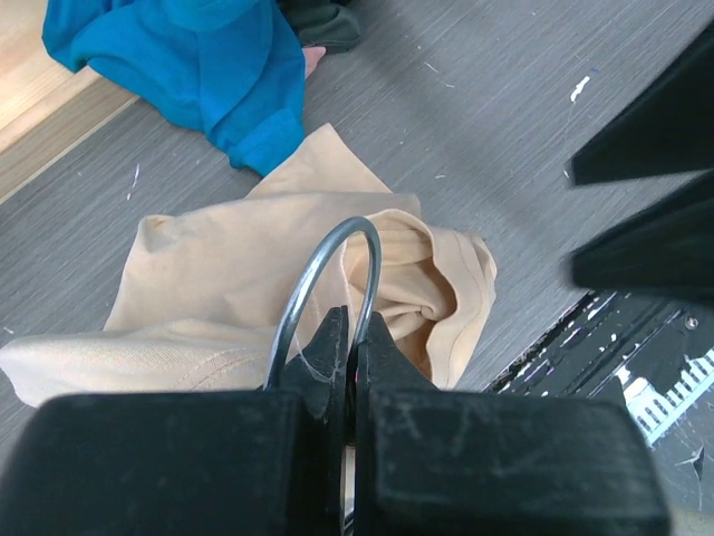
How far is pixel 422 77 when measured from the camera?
1.438 feet

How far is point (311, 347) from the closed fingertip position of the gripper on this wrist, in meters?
0.044

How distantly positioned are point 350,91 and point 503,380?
0.316 meters

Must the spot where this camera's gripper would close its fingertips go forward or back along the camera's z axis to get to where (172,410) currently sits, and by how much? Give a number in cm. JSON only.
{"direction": "back", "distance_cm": 11.5}

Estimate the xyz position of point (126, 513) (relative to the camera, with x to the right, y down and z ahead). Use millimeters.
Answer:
(-16, 17, 30)

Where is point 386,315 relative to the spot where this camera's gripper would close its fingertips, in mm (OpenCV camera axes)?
(20, 11, 123)

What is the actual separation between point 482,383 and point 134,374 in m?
0.297

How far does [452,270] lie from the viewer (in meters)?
0.266

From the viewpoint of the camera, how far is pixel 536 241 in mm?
419

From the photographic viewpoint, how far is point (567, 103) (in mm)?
436

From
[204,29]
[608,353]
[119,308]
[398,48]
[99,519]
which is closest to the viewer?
[99,519]

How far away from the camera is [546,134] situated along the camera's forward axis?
0.432m

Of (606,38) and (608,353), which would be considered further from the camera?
(606,38)

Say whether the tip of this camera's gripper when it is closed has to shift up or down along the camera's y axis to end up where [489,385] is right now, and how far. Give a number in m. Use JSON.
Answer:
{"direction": "down", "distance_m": 0.090}

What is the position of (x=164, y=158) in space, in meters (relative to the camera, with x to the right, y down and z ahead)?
(-0.189, -0.110, 0.427)

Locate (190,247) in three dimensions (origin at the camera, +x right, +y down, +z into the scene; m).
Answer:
(-0.122, -0.017, 0.318)

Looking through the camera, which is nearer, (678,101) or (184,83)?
(678,101)

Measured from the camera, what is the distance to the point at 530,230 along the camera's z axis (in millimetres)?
420

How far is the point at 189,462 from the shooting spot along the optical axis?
0.032 meters

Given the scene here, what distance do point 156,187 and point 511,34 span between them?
15.33 inches

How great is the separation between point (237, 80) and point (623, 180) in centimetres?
31.5

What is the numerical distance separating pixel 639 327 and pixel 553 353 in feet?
0.284

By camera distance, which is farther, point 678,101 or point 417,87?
point 417,87

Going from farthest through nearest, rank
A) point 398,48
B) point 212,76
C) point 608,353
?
point 398,48
point 608,353
point 212,76

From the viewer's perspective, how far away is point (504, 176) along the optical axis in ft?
1.398

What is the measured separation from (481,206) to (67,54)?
42.0 centimetres

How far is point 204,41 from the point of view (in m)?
0.368
